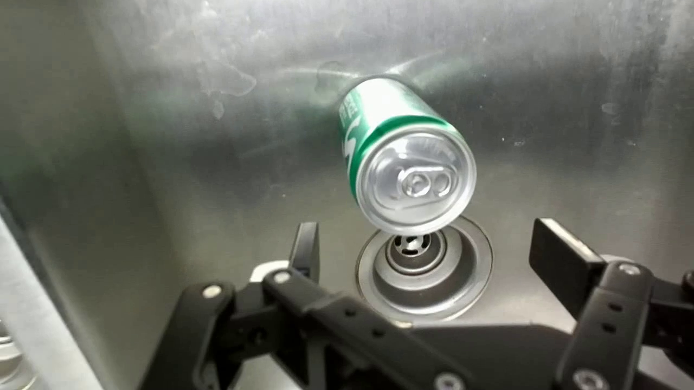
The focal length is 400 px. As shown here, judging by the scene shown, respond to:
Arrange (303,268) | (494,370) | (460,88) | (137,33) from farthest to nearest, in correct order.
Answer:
(460,88)
(137,33)
(303,268)
(494,370)

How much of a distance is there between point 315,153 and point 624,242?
9.87 inches

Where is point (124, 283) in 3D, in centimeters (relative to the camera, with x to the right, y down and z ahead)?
(-10.9, 4.2, 19.2)

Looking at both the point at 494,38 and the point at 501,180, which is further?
the point at 501,180

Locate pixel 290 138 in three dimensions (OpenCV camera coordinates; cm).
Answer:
(-3.9, -3.8, 26.1)

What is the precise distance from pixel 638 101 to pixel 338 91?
0.200 meters

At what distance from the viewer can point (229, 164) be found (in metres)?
0.264

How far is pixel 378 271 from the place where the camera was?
0.321m

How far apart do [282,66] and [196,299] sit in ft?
0.568

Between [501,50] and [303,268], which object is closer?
[303,268]

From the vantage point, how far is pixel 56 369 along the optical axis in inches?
6.19

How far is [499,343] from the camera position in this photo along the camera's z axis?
3.59 inches

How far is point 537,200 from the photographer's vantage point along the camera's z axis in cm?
29.7

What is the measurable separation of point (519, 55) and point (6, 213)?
0.873 ft

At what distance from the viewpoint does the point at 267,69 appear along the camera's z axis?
0.791ft

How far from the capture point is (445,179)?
0.174 m

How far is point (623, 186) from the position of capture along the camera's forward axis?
0.293 metres

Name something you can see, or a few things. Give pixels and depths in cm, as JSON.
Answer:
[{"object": "round drain", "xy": [423, 294], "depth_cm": 33.1}, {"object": "silvery lid", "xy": [398, 197], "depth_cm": 17.5}]
